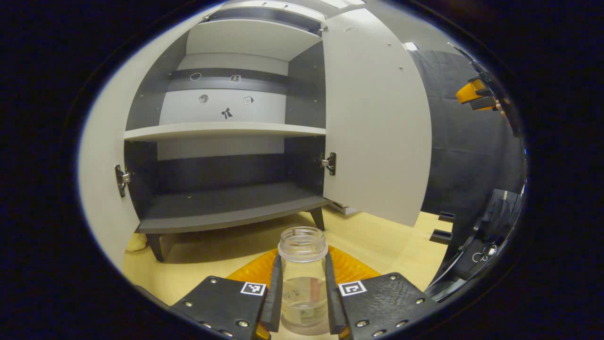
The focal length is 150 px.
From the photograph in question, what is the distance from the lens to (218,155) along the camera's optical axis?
483 mm

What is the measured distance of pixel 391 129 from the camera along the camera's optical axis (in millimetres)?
239

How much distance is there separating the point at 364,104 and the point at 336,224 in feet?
1.386

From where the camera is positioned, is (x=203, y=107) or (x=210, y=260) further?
(x=203, y=107)

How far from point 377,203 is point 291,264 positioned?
0.817 feet

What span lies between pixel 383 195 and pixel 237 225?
0.314 metres

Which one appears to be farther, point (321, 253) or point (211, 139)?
point (211, 139)

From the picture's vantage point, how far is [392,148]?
24.3cm

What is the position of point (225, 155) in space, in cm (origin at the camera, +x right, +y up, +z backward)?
(-27.6, 6.9, -49.7)

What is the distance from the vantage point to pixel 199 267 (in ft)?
0.728

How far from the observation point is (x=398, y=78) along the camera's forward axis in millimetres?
193

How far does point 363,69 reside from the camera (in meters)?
0.254

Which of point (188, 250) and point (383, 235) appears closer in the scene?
point (188, 250)

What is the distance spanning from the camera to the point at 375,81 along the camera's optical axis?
24.0cm

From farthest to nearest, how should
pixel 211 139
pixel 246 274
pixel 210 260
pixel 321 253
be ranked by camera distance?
pixel 211 139, pixel 210 260, pixel 321 253, pixel 246 274

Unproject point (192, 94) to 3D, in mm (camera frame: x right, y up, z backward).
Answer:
(-397, 325, -372)

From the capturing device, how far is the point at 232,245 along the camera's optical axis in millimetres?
333

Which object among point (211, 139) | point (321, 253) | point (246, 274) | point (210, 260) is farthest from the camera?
point (211, 139)

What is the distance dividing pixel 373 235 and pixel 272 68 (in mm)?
840

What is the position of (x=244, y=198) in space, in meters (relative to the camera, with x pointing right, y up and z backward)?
(-0.164, -0.086, -0.408)

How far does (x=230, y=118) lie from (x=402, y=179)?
1.862ft

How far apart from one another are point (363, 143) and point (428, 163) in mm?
148

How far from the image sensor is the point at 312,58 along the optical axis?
0.405m
